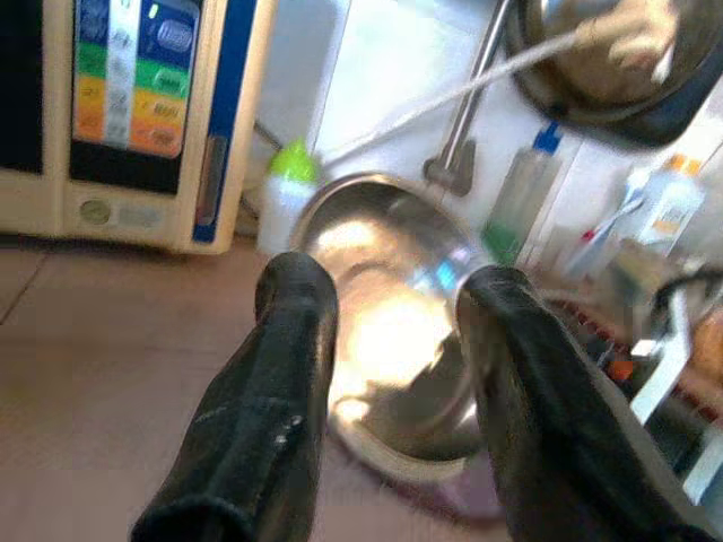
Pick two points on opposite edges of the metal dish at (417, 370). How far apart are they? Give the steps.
Real size ≈ 17.5 cm
Endpoints: (373, 174), (441, 478)
Size in the image = √((441 - 373)² + (478 - 174)²) = 312 px
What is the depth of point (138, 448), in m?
0.220
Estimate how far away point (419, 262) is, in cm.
29.2
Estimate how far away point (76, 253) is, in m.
0.346
